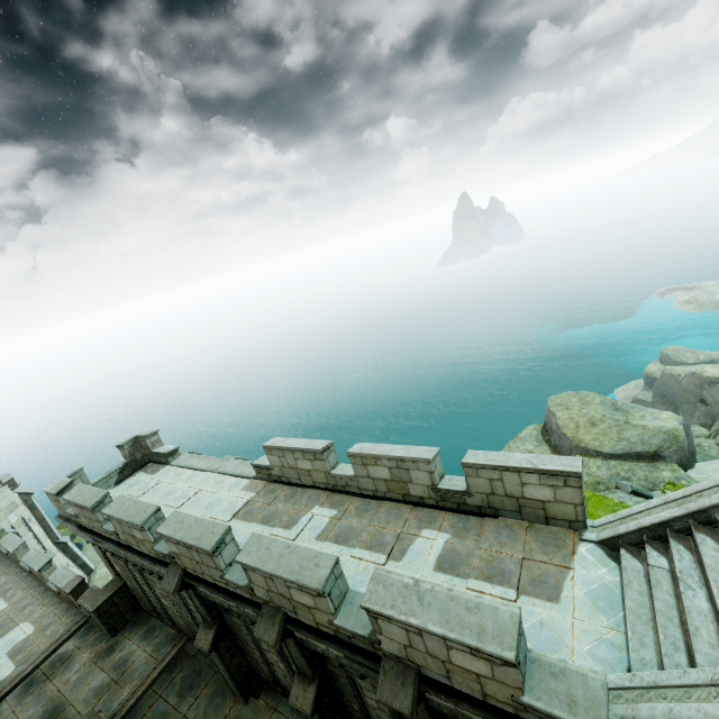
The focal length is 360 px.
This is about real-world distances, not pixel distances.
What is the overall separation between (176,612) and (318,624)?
846 centimetres

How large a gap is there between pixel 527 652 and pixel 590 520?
327 centimetres

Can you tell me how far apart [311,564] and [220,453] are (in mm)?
77568

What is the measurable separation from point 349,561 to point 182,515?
14.3 ft

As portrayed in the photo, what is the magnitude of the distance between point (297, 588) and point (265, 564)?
0.78m

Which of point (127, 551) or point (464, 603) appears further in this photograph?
point (127, 551)

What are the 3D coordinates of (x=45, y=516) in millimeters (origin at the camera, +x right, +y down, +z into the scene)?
(-25316, 12635, 28984)

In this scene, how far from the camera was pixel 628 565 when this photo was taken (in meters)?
6.03

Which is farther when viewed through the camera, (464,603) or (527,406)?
(527,406)

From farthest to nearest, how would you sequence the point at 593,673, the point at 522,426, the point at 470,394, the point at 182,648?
the point at 470,394, the point at 522,426, the point at 182,648, the point at 593,673

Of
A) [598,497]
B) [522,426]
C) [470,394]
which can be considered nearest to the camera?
[598,497]

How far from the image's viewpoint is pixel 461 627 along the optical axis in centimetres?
481

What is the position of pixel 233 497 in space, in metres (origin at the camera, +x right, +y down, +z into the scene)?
(-4.05, 4.41, 11.52)

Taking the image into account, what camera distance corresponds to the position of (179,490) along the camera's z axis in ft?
42.4

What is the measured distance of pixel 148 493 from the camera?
1336cm

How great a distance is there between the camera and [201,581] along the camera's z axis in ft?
28.1

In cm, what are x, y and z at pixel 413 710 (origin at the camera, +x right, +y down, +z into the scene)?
(80, 517, 529)

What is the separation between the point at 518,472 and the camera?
721 cm

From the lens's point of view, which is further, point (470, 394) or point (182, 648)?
point (470, 394)

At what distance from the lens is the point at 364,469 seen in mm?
9398

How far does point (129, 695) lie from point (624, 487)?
675 inches

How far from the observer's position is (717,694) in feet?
12.9

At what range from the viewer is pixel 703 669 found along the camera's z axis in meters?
4.15
